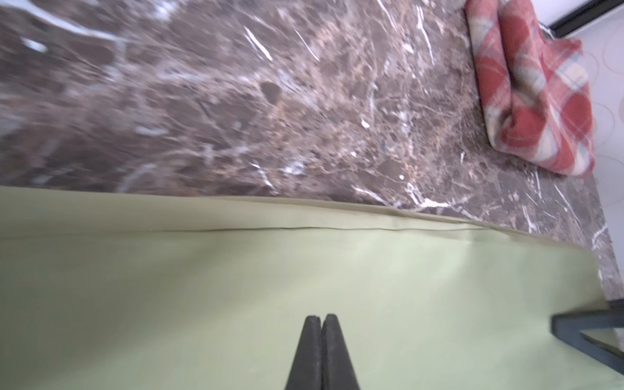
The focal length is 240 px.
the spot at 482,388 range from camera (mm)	185
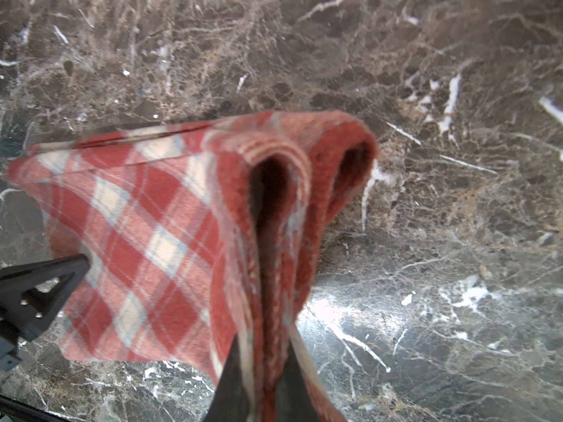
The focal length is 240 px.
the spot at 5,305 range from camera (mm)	215
